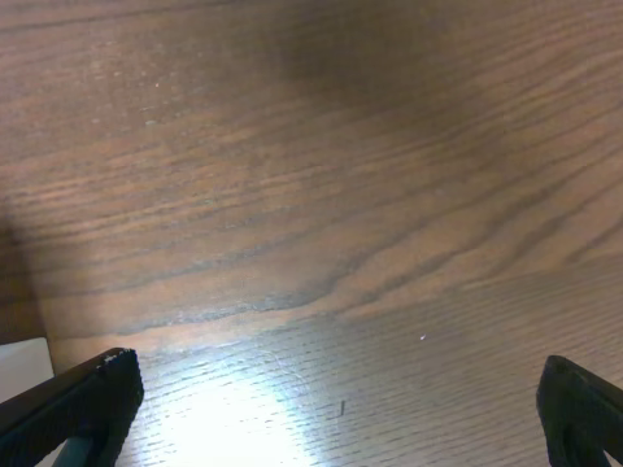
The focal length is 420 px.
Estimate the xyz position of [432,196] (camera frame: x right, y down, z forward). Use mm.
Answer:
(72, -22, 245)

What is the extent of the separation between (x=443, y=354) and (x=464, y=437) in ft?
0.18

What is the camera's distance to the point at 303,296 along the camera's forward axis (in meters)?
0.24

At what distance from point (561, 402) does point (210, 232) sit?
0.20 m

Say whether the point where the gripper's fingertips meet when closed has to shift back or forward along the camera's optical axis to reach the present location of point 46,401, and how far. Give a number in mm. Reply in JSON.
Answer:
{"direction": "back", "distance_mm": 20}

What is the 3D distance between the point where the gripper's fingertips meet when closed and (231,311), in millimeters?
158

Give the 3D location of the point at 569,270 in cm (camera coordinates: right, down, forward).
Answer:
(15.9, 2.3, 25.0)

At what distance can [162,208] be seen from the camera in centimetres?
24.0

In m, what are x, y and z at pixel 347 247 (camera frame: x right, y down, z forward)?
(0.021, 0.008, 0.245)

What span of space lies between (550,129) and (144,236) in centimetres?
24.7

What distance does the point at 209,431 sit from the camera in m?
0.25

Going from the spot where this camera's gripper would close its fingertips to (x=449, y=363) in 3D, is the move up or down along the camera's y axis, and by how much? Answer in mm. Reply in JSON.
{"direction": "down", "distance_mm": 44}

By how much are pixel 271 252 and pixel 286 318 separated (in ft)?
0.13

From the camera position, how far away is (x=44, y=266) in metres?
0.24

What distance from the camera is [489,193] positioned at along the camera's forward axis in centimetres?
24.6

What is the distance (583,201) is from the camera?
9.77 inches

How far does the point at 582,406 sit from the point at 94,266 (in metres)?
0.24

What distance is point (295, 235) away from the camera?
243mm

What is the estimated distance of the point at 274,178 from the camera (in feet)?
0.79

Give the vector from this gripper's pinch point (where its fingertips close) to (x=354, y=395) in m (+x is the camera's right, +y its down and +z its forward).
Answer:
(0.021, 0.061, 0.154)

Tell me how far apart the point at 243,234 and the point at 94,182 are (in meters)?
0.09

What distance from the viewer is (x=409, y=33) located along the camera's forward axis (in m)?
0.24
